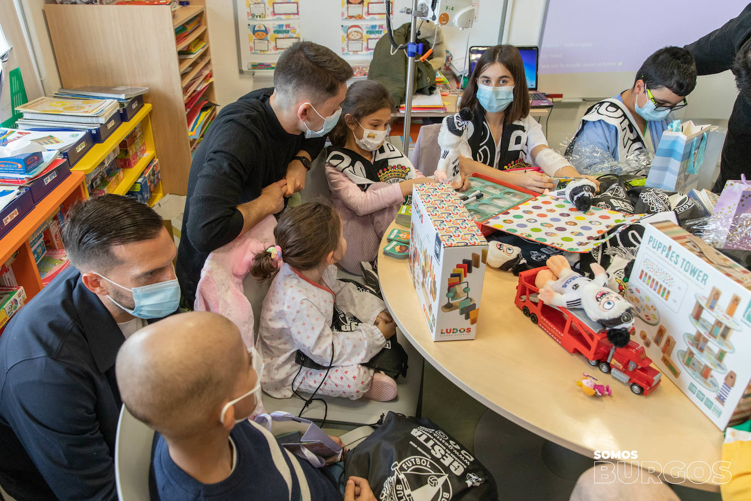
which nearer the black and white scarf at pixel x=374, y=169 vs the puppies tower box at pixel x=447, y=261	The puppies tower box.
Euclidean the puppies tower box at pixel x=447, y=261–the point at x=382, y=371	0.44 m.
the red toy truck z distance from camera	1.20 m.
farther item, the colorful book at pixel x=69, y=110 vs the stuffed animal at pixel x=586, y=297	The colorful book.
the black and white scarf at pixel x=374, y=169 → the stuffed animal at pixel x=586, y=297 length	0.95 m.
measured depth of the point at x=382, y=371	1.48 m.
farther from lens, the point at x=326, y=74 or the point at x=53, y=38	The point at x=53, y=38.
